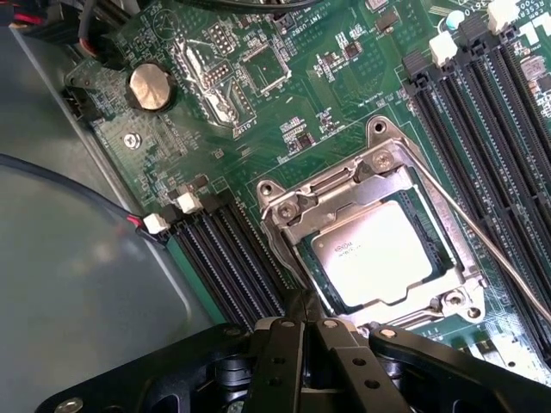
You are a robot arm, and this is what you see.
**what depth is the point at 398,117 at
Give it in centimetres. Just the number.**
14

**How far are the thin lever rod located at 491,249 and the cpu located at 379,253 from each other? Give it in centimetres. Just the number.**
4

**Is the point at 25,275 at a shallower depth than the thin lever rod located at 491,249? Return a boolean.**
true

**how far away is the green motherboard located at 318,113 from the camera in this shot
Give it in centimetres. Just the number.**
15

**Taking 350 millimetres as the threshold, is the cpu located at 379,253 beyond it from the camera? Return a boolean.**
false

